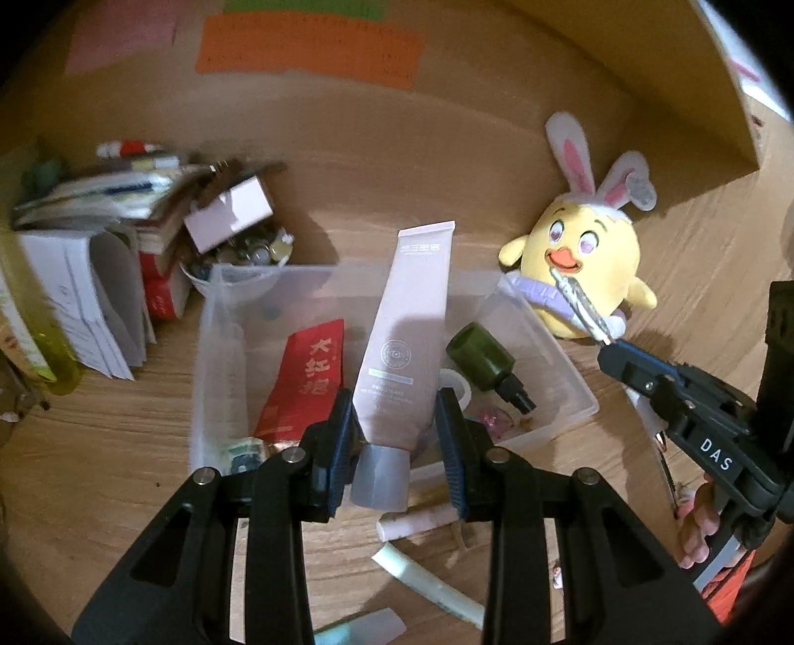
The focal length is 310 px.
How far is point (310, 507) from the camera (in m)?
0.065
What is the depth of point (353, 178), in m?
0.291
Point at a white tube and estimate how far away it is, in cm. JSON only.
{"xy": [398, 377], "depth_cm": 12.1}
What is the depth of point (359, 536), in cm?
15.9
